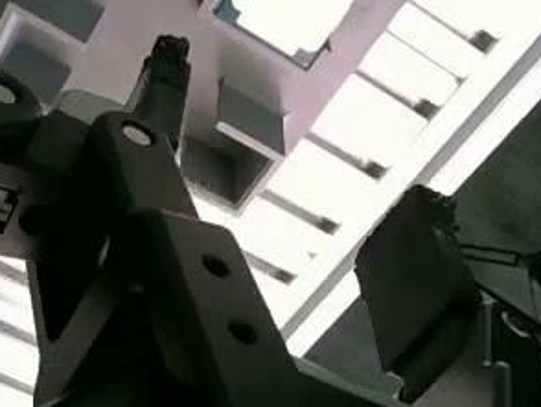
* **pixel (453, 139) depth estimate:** 359 millimeters
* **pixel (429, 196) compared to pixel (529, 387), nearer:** pixel (529, 387)
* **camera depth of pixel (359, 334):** 1571 millimeters
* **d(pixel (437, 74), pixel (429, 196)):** 203 millimeters
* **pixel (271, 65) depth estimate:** 328 millimeters
